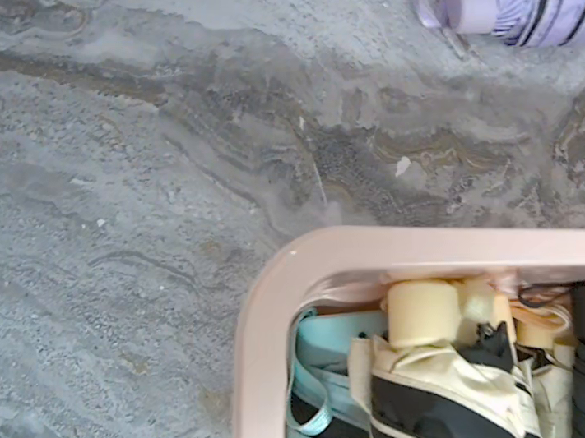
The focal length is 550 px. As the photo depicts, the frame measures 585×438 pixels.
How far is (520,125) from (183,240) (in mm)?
204

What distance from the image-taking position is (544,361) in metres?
0.263

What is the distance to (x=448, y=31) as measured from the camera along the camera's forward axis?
1.070ft

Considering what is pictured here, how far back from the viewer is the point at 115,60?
0.311 meters

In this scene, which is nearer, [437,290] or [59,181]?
[437,290]

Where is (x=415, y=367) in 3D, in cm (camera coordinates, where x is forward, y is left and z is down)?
(19.5, -4.5, 5.0)

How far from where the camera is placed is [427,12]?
0.320 m

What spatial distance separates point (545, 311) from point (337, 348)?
0.349 ft

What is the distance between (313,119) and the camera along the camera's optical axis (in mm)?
314

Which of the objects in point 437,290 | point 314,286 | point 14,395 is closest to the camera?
point 314,286

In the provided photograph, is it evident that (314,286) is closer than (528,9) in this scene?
Yes

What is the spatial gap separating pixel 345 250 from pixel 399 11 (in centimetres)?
21.2

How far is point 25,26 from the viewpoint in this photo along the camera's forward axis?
310 millimetres

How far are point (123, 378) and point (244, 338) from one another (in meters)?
0.156

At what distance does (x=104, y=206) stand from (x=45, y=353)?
6.8 cm

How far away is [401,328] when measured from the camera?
0.203 metres

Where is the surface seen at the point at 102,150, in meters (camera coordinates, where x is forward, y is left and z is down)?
(0.305, 0.088, -0.032)

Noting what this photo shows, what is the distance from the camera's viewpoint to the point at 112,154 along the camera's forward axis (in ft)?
1.003

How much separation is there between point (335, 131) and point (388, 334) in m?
0.135

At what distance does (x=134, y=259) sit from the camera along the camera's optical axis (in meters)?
0.300

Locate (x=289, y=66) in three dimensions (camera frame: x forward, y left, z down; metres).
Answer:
(0.317, -0.001, -0.080)

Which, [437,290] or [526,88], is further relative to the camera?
[526,88]

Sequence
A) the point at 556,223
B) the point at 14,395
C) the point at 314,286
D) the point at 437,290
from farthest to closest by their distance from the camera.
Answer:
the point at 556,223, the point at 14,395, the point at 437,290, the point at 314,286
